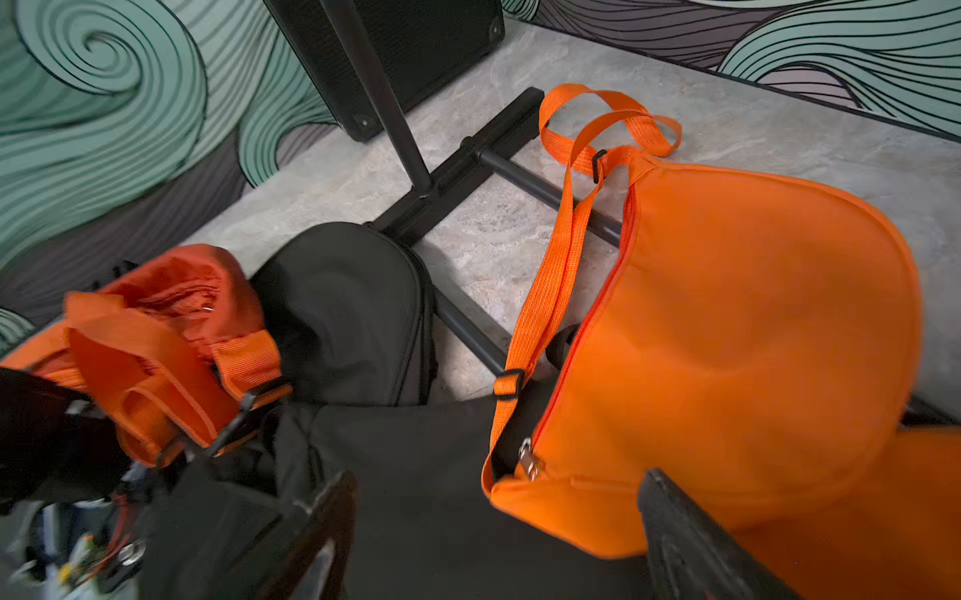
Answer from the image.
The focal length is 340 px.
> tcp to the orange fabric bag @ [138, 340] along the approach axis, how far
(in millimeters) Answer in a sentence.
The axial distance from the jaws to the orange fabric bag @ [138, 340] is 157 millimeters.
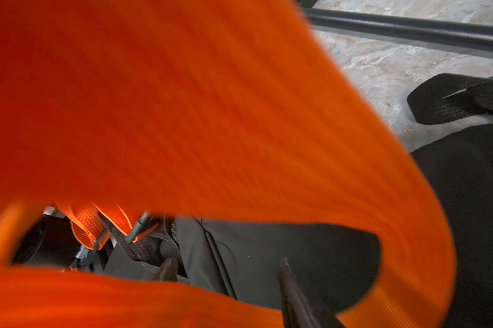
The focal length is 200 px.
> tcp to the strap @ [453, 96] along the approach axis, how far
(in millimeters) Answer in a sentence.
The axial distance from the jaws to the strap @ [453, 96] is 135 millimeters.
